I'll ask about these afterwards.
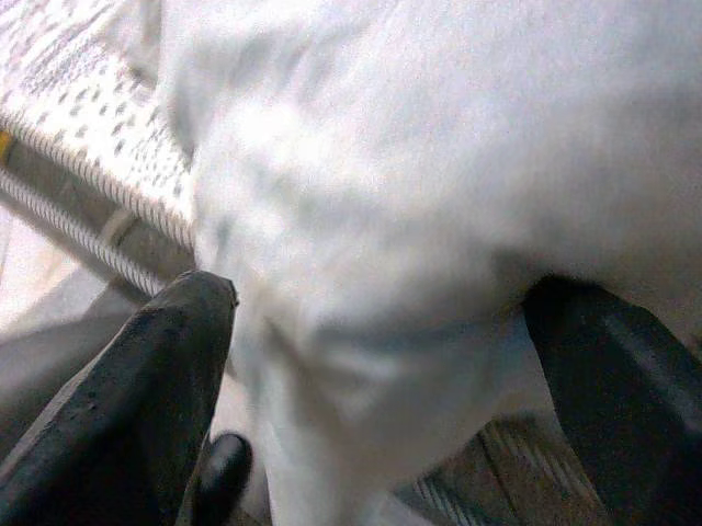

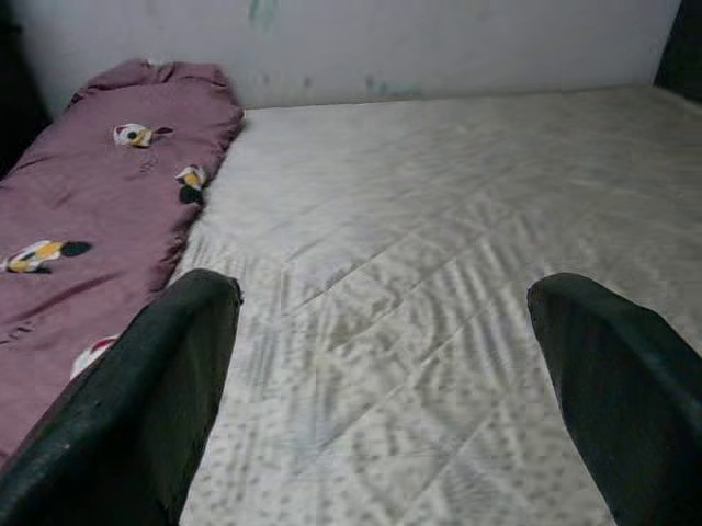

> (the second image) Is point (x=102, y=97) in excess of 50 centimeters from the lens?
Yes.
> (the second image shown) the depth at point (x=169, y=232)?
75.6 centimeters.
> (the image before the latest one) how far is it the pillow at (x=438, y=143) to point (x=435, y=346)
4.2 centimeters.
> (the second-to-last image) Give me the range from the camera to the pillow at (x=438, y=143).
7.5 centimeters.
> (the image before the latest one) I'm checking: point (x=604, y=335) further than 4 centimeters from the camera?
Yes.
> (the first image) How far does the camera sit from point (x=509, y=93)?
7.1 centimeters.
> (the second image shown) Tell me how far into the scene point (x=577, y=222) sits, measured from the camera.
75.9 centimeters.
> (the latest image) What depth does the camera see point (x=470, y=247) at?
71.3 centimeters.
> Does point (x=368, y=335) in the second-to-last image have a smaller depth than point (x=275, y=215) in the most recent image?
Yes.
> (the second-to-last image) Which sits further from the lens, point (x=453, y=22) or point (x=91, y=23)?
Point (x=91, y=23).
